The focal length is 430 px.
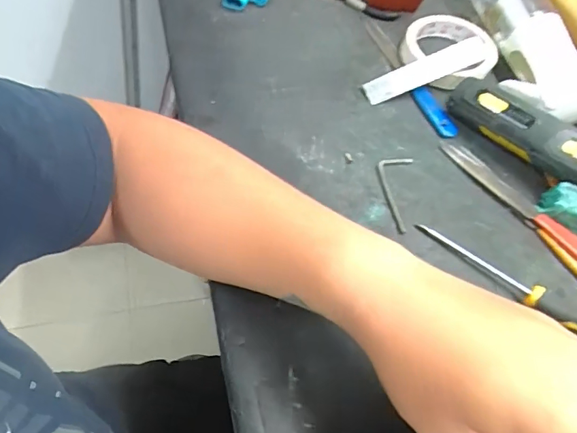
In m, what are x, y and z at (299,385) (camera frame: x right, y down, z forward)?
(0.007, 0.119, 0.300)

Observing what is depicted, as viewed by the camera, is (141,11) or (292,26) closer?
(292,26)

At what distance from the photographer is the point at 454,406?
0.208 metres

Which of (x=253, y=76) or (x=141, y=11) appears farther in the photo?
(x=141, y=11)

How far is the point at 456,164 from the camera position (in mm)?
431

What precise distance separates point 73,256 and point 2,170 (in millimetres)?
887

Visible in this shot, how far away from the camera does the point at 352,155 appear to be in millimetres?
420

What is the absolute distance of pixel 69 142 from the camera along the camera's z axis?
0.935 ft

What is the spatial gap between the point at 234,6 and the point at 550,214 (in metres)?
0.391

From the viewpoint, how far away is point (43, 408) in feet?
0.854

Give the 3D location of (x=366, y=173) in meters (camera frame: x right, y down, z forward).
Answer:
(0.069, -0.038, 0.410)

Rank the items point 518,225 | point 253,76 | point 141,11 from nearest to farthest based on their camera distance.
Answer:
1. point 518,225
2. point 253,76
3. point 141,11

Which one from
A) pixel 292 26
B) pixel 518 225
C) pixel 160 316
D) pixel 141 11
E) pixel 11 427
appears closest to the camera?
pixel 11 427

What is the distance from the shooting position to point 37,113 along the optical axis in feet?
0.887

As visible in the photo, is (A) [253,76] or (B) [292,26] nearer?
(A) [253,76]

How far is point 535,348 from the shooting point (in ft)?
0.687

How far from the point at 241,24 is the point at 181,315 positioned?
742 mm

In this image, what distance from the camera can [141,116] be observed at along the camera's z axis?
0.332 m

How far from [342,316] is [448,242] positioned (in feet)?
0.567

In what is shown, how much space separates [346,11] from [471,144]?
8.69 inches

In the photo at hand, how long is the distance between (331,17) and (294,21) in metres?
0.044

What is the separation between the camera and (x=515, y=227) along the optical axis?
1.306 ft

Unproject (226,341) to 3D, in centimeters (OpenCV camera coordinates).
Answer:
(-4.6, 9.3, 31.1)
